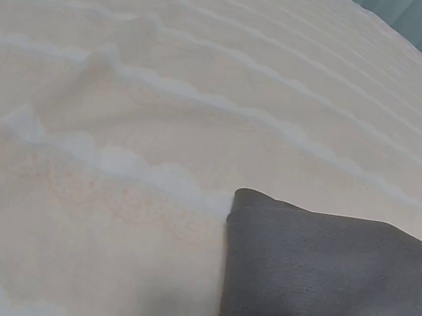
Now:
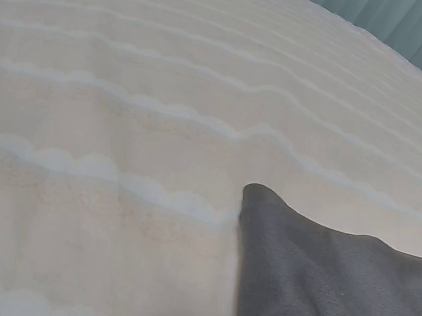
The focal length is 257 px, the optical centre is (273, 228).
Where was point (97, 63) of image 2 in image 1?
[90, 34]
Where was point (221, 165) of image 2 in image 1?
[223, 148]
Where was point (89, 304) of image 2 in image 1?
[74, 304]
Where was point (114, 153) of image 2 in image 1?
[105, 132]
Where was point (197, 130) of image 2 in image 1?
[198, 109]
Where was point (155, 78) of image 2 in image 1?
[153, 51]
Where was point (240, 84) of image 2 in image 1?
[245, 61]
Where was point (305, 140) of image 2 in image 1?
[312, 124]
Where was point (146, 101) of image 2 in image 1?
[142, 76]
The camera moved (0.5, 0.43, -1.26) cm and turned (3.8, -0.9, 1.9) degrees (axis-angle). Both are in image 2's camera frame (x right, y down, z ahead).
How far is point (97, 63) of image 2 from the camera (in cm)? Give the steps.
Same point in image 1: (90, 34)
Lens distortion: too large to triangulate
Estimated depth: about 16.1 cm
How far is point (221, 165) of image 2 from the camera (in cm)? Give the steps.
Same point in image 1: (223, 148)
Lens distortion: small
Without the rotation = (223, 148) rotated by (-3.8, 0.9, -1.9) degrees = (226, 168)
Disparity in x = 226 - 221 = 5 px, too small to triangulate
Estimated depth: about 15.9 cm
